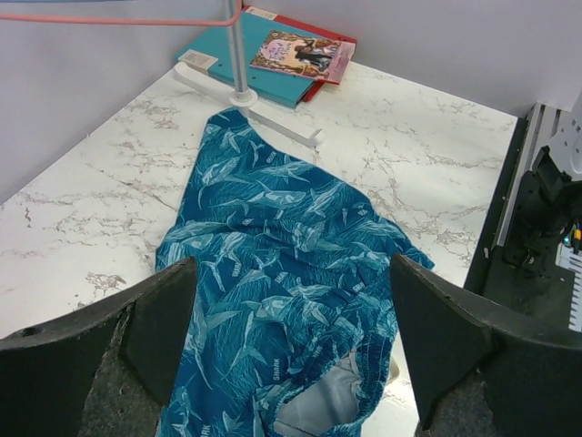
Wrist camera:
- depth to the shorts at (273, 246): 50.6 cm
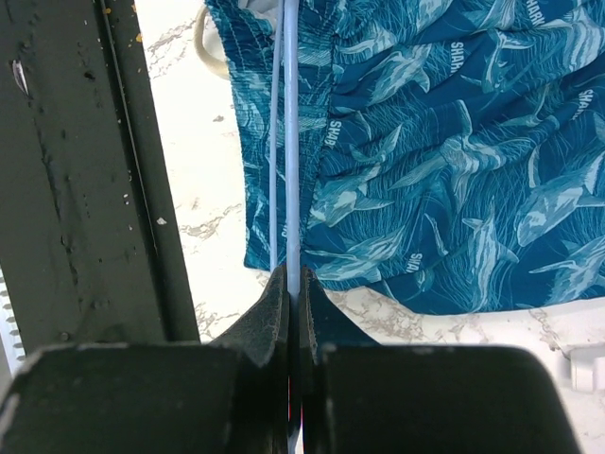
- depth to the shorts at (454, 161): 27.2 cm
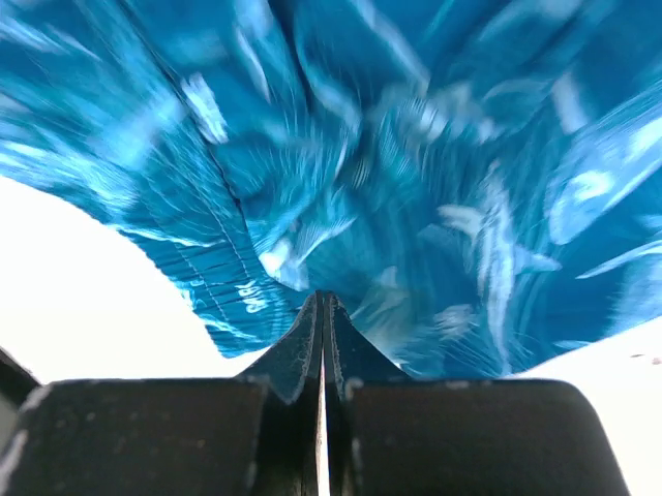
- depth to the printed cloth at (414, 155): 16.8 cm
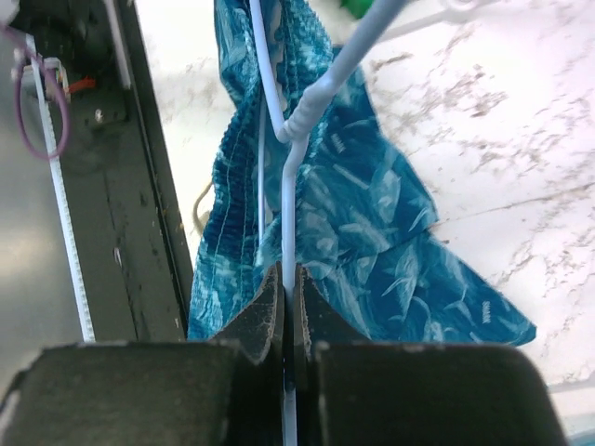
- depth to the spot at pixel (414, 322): 42.8 cm
